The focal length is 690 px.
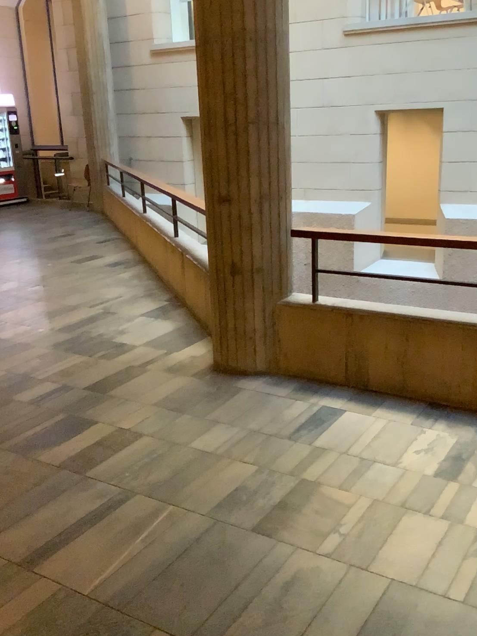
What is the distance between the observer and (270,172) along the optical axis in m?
4.01

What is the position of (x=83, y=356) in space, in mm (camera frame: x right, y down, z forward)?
(-1072, 264, 4769)

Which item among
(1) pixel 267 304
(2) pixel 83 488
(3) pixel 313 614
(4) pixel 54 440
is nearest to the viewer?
(3) pixel 313 614

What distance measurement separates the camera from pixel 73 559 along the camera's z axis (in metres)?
2.60

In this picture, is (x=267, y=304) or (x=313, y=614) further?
(x=267, y=304)

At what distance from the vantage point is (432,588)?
2.37 metres

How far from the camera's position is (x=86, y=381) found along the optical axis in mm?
4326

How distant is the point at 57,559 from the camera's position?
2.61 metres

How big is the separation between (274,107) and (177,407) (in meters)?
1.81

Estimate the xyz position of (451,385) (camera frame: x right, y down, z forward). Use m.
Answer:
(1.17, 0.37, 3.76)

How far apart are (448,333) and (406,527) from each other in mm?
1353

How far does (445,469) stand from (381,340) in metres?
1.01

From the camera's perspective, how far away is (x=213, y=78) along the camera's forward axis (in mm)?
3877

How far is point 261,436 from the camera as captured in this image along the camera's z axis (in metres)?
3.53

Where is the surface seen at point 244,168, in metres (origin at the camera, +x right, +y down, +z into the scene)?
(0.04, -0.86, 3.96)

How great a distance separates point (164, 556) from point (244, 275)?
77.0 inches

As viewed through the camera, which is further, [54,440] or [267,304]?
[267,304]

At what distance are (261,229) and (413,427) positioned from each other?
143 centimetres

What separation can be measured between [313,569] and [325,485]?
590 mm

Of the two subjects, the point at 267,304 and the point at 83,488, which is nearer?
the point at 83,488

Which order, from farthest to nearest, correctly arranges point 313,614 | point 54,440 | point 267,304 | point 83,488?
point 267,304 → point 54,440 → point 83,488 → point 313,614

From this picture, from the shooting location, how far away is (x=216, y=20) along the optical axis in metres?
3.78

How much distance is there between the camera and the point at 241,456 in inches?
132
